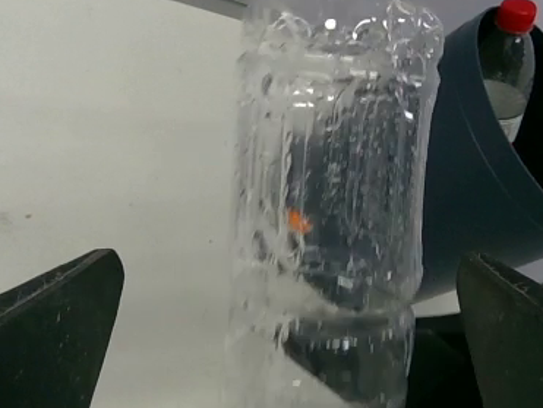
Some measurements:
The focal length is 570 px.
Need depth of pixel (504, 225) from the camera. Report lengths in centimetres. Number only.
44.2

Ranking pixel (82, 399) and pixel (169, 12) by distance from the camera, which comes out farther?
pixel (169, 12)

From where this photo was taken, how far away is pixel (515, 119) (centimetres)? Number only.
53.4

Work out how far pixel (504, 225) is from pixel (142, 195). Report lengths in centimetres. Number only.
30.8

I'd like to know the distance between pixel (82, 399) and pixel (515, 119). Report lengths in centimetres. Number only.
50.5

